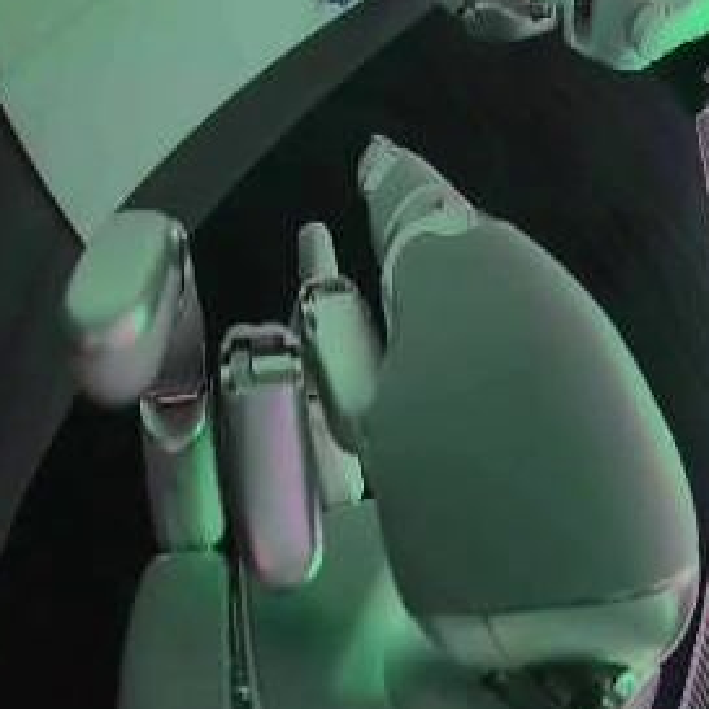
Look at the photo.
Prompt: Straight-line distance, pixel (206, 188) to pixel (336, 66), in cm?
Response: 19.9 cm.

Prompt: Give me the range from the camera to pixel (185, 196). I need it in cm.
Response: 26.6 cm.

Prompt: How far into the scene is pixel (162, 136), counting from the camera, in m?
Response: 0.189 m.

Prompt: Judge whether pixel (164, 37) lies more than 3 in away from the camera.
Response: Yes.

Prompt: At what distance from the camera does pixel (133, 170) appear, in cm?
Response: 18.4 cm.

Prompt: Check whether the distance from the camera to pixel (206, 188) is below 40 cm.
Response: Yes.

